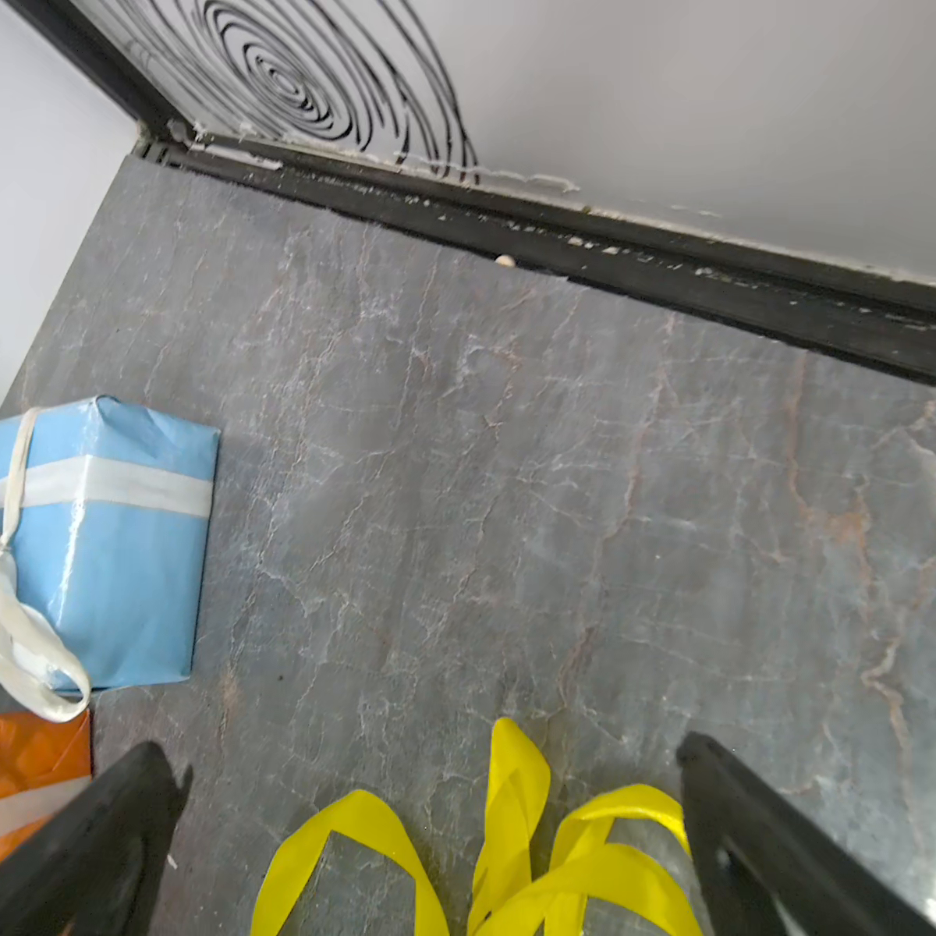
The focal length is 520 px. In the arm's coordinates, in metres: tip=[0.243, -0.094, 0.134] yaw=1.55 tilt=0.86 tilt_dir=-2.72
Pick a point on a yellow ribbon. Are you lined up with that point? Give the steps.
Yellow ribbon: at (597, 869)
Where the gripper would land if lowered vertically: (573, 697)
Offset right in the picture: about 0.007 m
Offset up in the picture: about -0.049 m
Picture right, in the arm's axes = (cos(yaw), sin(yaw)) = (cos(1.55), sin(1.55)) = (0.021, 1.000)
Picture up, in the arm's axes = (-sin(yaw), cos(yaw)) = (-1.000, 0.021)
Move = offset right * picture right + offset up * picture up = 0.007 * (0.021, 1.000) + (-0.049) * (-1.000, 0.021) = (0.049, 0.006) m
Target = tip + move = (0.243, -0.094) + (0.049, 0.006) = (0.292, -0.088) m
Length of the move = sqrt(0.049^2 + 0.006^2) = 0.049 m
Lined up (within 0.02 m)? 0.049 >= 0.02, so no
